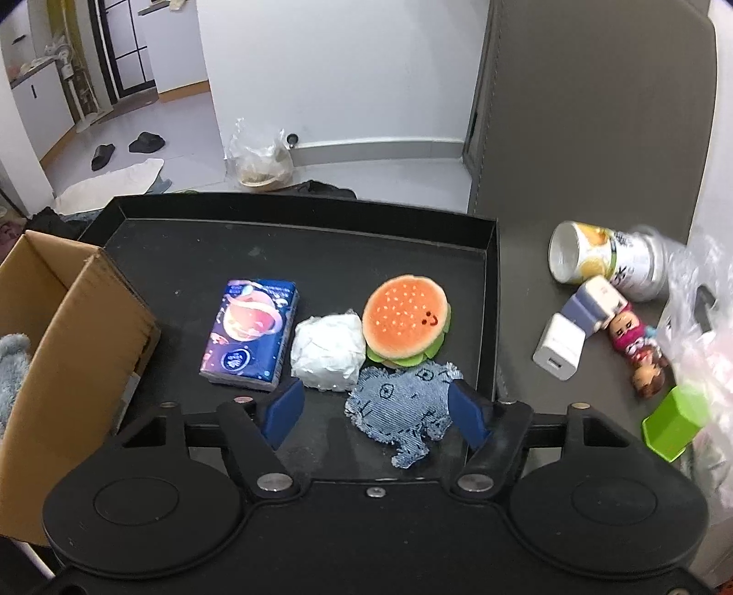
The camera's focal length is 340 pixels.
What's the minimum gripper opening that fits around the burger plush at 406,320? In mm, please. 52 mm
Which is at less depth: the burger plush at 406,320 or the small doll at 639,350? the burger plush
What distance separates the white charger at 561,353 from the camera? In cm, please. 23.9 cm
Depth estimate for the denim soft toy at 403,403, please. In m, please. 0.179 m
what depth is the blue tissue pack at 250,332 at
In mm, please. 207 mm
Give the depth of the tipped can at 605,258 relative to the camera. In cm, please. 27.5 cm
